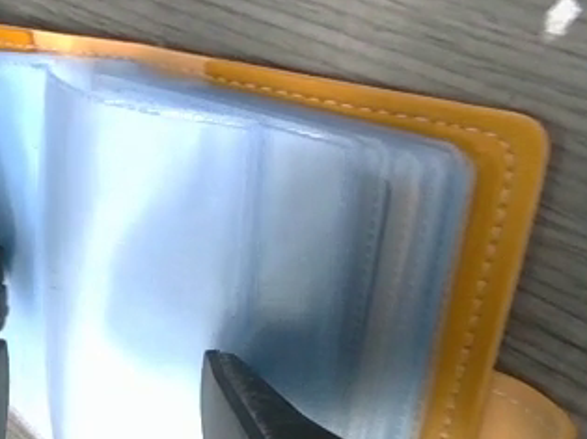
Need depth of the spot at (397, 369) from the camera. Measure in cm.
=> roughly 13.9 cm
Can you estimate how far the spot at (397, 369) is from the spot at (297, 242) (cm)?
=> roughly 2.7 cm
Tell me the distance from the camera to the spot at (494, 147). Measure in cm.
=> roughly 12.5 cm
